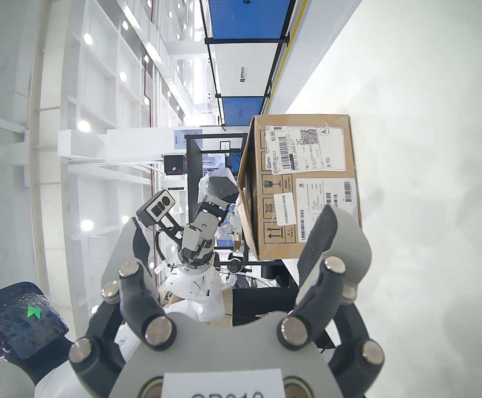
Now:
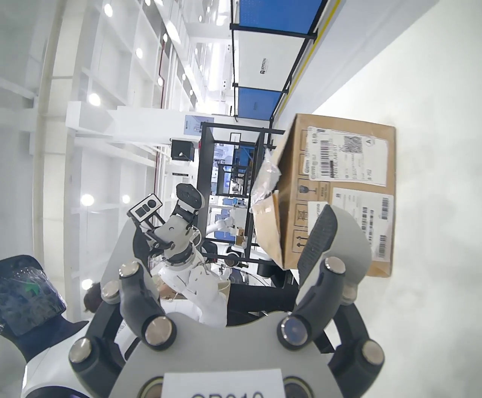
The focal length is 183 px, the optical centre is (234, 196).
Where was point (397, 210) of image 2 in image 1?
[359, 191]
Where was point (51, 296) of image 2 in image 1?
[53, 319]
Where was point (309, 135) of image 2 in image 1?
[267, 133]
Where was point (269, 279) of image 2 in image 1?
[273, 281]
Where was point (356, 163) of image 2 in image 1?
[314, 153]
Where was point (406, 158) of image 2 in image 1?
[359, 142]
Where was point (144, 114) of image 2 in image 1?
[133, 134]
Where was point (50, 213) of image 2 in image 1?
[51, 243]
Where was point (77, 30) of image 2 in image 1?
[59, 61]
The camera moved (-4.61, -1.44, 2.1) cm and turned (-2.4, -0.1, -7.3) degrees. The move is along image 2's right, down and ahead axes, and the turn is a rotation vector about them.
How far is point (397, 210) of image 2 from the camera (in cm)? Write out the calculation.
Match in image 1: (359, 191)
Lens distortion: too large to triangulate
Depth ≈ 25.9 cm
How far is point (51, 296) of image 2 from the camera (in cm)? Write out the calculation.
Match in image 1: (53, 319)
Lens distortion: too large to triangulate
Depth ≈ 45.2 cm
